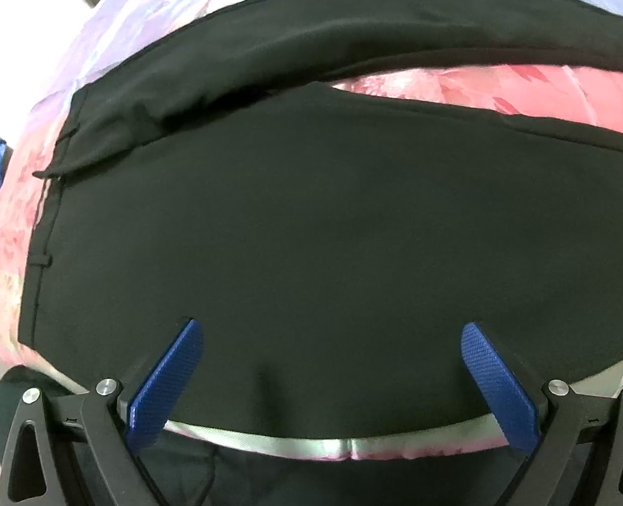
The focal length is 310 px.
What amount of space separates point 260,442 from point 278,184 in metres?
0.162

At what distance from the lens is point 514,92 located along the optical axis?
181mm

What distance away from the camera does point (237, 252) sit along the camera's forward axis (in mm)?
180

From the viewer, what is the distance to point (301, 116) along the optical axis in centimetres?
18.5

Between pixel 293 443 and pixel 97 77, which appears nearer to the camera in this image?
pixel 293 443

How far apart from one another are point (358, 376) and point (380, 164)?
0.121m

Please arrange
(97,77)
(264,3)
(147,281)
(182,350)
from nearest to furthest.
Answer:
(182,350) → (147,281) → (264,3) → (97,77)

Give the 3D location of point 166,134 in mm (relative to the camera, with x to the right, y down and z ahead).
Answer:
(-117, -92, 215)

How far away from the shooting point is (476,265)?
154 millimetres

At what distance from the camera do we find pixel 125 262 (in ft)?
0.649

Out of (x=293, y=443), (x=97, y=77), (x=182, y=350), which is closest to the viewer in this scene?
(x=182, y=350)

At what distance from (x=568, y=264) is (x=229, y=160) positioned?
227 millimetres

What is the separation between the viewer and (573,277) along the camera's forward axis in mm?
139

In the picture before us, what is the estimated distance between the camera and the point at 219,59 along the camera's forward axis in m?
0.200

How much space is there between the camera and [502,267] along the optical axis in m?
0.150

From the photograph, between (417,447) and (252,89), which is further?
(252,89)

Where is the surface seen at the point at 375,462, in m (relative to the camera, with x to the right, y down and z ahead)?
(0.036, 0.126, 0.151)

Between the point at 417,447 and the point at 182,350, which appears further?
the point at 417,447

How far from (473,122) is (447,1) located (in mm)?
158

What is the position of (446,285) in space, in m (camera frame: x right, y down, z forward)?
(0.072, 0.018, 0.155)

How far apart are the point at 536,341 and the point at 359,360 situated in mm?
104

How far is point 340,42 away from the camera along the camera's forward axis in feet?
0.611

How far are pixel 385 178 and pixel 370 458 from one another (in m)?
0.168
